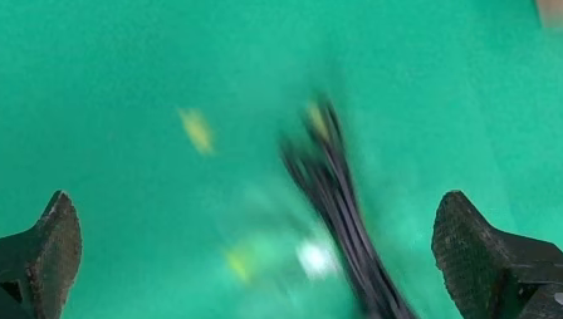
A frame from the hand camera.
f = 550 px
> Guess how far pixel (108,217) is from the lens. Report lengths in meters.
0.242
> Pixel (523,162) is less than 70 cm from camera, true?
yep
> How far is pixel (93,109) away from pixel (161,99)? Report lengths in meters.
0.033
